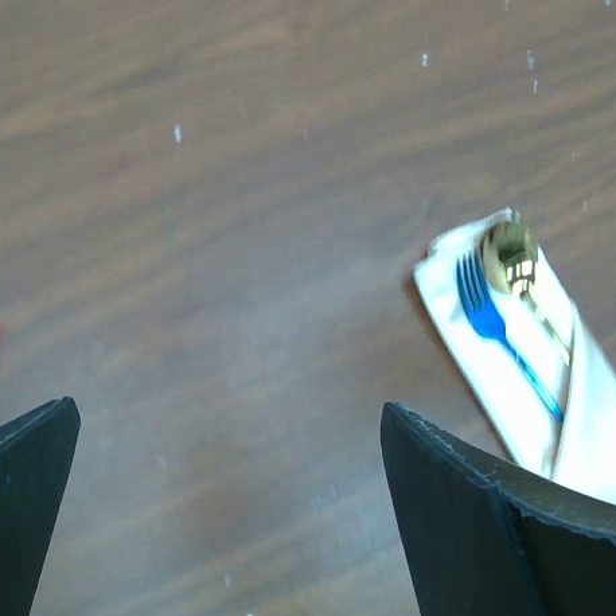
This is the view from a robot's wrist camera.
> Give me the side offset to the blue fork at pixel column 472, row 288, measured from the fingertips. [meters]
right: 0.146 meters
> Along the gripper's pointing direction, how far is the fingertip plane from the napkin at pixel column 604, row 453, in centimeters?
about 7.3 centimeters
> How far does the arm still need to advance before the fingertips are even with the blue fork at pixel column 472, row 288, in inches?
about 6.2 inches
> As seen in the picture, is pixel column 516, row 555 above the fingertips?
no
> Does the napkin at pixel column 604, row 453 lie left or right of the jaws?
right
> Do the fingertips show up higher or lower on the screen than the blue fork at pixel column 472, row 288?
lower
